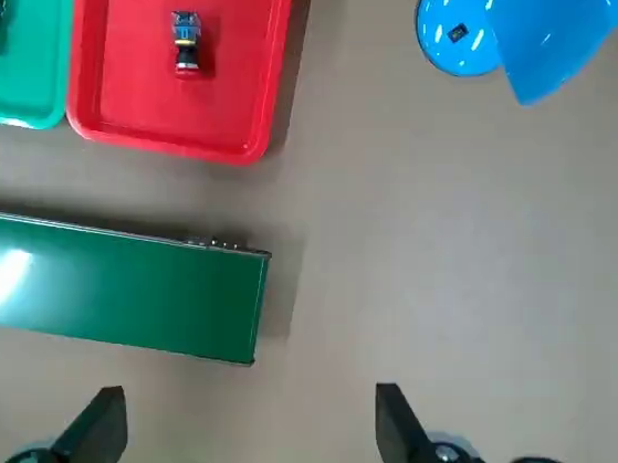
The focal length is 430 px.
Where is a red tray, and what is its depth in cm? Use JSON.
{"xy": [127, 100], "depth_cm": 57.0}
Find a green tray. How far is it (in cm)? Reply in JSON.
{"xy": [12, 85], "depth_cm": 56.6}
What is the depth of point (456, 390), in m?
0.671
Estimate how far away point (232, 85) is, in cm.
56.7
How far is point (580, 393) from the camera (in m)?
0.673
